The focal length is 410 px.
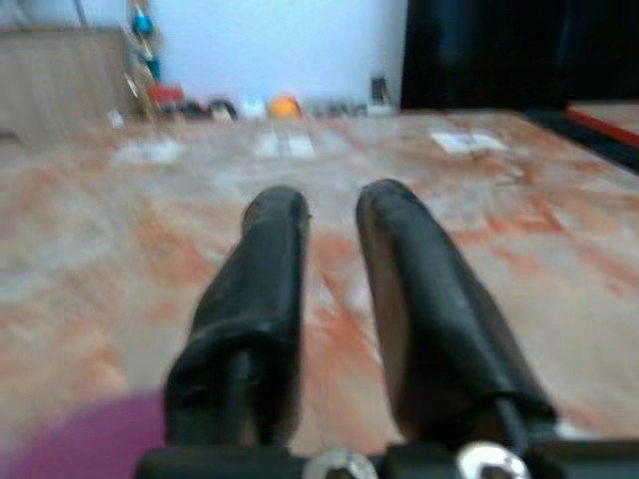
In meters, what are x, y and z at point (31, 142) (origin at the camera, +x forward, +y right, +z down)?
(0.807, -0.571, -0.178)

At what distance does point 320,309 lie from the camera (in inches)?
10.87

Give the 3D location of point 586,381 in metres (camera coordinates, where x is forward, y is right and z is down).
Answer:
(0.218, 0.146, 0.081)

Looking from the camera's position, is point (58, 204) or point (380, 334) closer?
point (380, 334)

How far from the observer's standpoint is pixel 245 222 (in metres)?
0.09

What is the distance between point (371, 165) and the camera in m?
0.54

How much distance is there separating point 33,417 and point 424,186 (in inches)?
15.89

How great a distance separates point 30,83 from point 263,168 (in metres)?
0.60

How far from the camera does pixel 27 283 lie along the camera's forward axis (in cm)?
31.9

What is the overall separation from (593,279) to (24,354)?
1.294ft

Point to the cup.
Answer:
[79,443]

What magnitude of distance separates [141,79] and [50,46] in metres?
0.33

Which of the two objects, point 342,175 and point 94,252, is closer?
point 94,252

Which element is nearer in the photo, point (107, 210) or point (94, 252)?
point (94, 252)

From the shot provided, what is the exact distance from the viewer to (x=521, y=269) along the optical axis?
1.034 feet

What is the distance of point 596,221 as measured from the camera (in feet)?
1.27

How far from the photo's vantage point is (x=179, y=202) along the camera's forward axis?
44.7 centimetres

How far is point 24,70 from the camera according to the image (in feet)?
2.60
